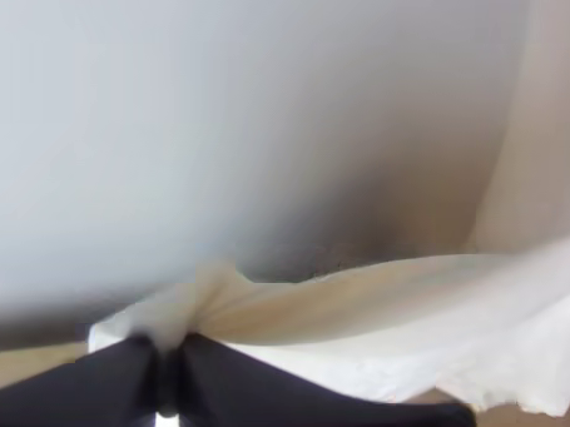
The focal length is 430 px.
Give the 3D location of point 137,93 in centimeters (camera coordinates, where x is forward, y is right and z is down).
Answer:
(61.9, -22.0, -18.8)

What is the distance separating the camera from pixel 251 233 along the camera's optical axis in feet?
2.826

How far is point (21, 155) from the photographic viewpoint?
577 mm

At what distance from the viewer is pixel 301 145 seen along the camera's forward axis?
81.1cm

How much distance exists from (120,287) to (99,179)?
23.5 cm

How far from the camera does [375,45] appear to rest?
0.776 meters

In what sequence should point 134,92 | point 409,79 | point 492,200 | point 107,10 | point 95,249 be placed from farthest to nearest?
1. point 492,200
2. point 409,79
3. point 95,249
4. point 134,92
5. point 107,10

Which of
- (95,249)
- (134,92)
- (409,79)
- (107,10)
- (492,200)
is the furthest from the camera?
(492,200)

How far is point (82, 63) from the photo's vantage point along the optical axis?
55.5 cm

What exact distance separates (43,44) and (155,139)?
0.239 metres

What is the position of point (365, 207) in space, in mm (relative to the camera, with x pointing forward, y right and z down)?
(978, 185, -15)

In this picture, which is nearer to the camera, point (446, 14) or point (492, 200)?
point (446, 14)

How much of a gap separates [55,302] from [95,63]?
463 millimetres

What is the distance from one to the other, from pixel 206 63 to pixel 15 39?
29.5 centimetres

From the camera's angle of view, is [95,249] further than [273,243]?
No

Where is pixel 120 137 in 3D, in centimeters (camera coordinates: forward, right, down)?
(64.2, -25.5, -12.4)

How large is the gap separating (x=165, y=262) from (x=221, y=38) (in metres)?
0.427

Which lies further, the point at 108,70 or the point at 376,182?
the point at 376,182

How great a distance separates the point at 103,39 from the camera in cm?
55.3

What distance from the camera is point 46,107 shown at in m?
0.561

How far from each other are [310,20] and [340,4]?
6.9 cm

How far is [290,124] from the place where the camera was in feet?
2.549

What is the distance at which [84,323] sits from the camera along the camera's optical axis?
0.783 m
